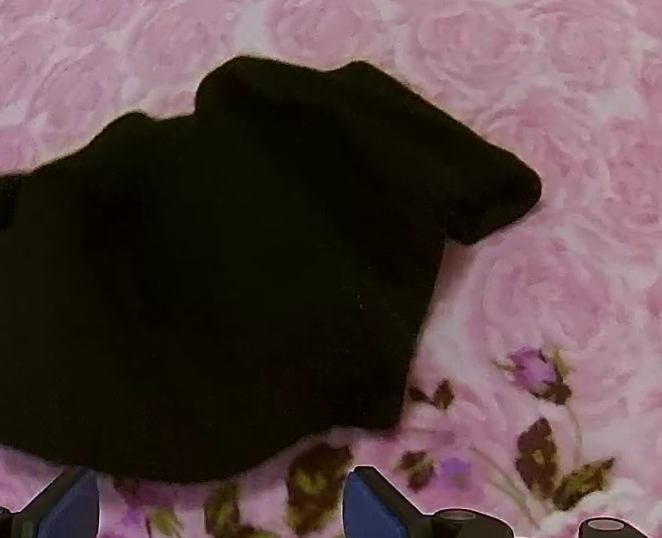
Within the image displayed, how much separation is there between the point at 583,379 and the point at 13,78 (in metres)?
0.664

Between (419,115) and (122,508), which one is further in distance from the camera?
(419,115)

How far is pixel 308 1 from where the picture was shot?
661 millimetres

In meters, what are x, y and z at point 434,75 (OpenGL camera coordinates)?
(0.096, 0.174, -0.587)

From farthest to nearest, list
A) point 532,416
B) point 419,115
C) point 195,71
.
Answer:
point 195,71, point 419,115, point 532,416

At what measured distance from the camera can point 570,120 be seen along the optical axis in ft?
1.764

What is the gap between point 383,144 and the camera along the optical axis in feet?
1.503

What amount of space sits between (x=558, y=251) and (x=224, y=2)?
17.32 inches

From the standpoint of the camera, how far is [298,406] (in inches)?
16.92

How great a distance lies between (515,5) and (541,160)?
19.2 cm

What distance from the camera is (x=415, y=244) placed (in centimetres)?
45.6

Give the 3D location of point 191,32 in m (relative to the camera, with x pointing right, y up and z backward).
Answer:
(-0.139, 0.251, -0.668)

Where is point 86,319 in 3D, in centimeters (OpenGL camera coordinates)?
(-17.5, -3.5, -45.9)

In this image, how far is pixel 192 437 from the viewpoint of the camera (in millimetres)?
428

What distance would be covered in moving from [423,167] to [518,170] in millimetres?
76

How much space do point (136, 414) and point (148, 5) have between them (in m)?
0.487

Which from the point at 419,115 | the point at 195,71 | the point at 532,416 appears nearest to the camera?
the point at 532,416

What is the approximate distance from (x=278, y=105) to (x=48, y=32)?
43.6 centimetres

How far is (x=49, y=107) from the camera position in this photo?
2.152 ft

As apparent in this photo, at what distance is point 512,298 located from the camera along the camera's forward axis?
0.467m

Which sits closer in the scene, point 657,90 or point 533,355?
point 533,355

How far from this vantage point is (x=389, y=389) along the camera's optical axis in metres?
0.431
